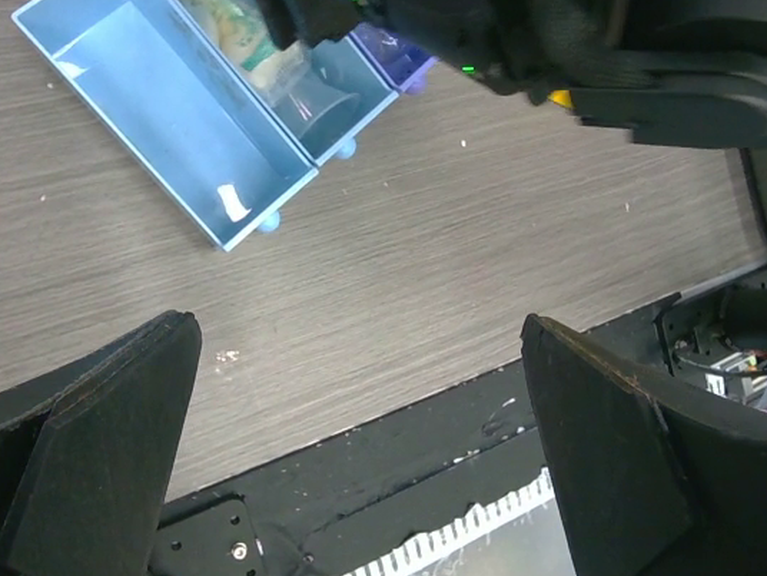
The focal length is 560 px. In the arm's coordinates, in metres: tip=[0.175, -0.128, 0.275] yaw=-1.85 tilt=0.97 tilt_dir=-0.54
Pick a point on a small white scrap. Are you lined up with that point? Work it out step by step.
Small white scrap: at (233, 204)
Where the gripper would land if lowered vertically: (228, 297)
Offset right in the image ≈ 0.002 m
Offset up in the image ≈ 0.065 m
Image right, in the arm's axes = (cos(yaw), sin(yaw)) = (cos(-1.85), sin(-1.85)) = (-0.276, -0.961)
Image up, in the arm's axes = (-sin(yaw), cos(yaw)) = (0.961, -0.276)
Move = offset right · image right + offset up · image up = 0.002 · (-0.276, -0.961) + 0.065 · (0.961, -0.276) = (0.062, -0.020) m
New position = tip + move = (0.175, -0.128) + (0.062, -0.020) = (0.237, -0.148) m
Distance to move = √(0.062² + (-0.020)²) = 0.065 m
Lined up (within 0.02 m)? 0.065 ≥ 0.02, so no
